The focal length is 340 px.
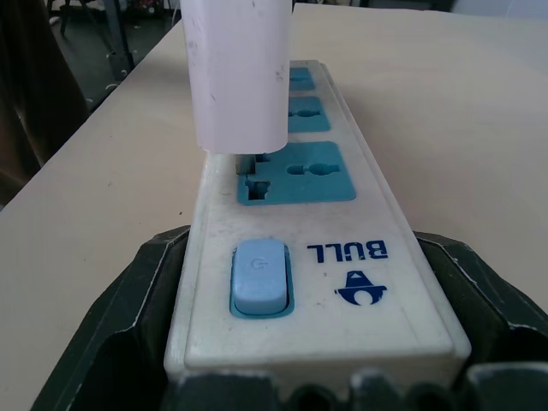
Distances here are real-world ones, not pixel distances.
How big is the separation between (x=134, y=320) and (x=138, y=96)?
0.218 metres

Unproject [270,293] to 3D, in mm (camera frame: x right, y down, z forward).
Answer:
(0, 17, 64)

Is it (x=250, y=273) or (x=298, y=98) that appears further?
(x=298, y=98)

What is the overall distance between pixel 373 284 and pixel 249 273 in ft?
0.082

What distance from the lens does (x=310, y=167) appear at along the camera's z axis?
0.102 m

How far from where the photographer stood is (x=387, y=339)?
0.197ft

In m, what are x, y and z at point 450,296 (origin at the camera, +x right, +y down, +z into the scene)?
(0.037, 0.019, 0.069)

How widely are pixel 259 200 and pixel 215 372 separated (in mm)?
43

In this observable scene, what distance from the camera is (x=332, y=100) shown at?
0.482ft

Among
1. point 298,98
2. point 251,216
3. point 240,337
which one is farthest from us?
point 298,98

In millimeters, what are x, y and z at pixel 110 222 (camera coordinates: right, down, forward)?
(-64, 7, 135)

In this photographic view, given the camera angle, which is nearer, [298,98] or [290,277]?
[290,277]

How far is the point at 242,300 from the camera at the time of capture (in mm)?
63

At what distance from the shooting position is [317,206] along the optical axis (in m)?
0.086

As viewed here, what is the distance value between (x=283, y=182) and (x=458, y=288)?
49mm

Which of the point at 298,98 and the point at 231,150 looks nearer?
the point at 231,150

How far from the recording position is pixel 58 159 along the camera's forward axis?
0.168m

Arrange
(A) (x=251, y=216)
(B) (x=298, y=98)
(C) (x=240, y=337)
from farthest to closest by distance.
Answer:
(B) (x=298, y=98)
(A) (x=251, y=216)
(C) (x=240, y=337)

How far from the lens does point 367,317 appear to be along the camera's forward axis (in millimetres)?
63

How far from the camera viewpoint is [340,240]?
77 mm

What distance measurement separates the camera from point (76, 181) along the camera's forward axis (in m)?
0.155

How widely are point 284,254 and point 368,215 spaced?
0.084 feet

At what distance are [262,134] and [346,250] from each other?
32 millimetres
